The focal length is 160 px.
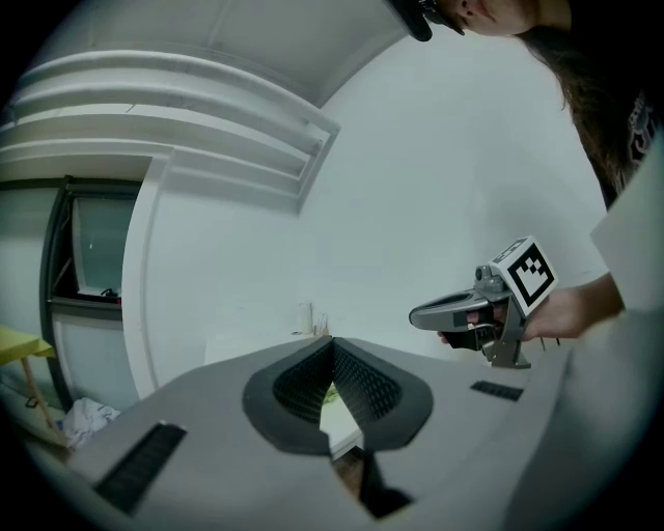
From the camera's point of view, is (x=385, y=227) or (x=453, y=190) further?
(x=385, y=227)

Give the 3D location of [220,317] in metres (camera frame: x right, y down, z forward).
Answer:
(-0.613, 0.298, 0.728)

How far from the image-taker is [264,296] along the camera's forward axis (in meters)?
0.906

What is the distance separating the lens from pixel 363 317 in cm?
63.8

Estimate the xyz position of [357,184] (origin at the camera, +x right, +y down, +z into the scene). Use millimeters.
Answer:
(122, -388, 707)

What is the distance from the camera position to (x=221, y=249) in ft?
2.555

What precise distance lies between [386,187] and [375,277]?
0.375m

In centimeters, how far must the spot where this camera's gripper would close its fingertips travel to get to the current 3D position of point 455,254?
46.4

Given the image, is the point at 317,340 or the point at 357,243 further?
the point at 357,243

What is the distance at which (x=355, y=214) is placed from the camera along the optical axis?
71.1 centimetres

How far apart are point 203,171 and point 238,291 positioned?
2.561 feet

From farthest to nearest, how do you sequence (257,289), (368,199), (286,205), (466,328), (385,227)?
(286,205) > (257,289) > (368,199) > (385,227) > (466,328)

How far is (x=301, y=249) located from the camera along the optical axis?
1.066 m

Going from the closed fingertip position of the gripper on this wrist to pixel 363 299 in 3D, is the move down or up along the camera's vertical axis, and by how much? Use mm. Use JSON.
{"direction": "down", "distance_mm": 97}

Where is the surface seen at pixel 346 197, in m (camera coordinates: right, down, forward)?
(0.070, -0.339, 0.763)

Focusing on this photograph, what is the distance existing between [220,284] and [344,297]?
678mm

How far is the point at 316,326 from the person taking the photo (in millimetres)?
858

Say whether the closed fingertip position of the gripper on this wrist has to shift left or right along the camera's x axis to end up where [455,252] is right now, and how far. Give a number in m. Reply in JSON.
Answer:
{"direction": "right", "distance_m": 0.358}

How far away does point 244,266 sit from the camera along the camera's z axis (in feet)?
2.803

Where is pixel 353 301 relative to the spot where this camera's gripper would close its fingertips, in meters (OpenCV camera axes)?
(0.086, 0.116, 0.579)

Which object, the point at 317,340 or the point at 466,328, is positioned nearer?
the point at 317,340

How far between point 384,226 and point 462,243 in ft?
0.944

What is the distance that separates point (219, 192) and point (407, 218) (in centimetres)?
103.2

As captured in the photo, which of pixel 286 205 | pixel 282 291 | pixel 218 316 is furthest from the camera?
pixel 286 205

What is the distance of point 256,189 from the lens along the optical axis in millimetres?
947

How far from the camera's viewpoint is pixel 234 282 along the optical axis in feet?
2.649

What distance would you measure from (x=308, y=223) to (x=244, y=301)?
631 millimetres
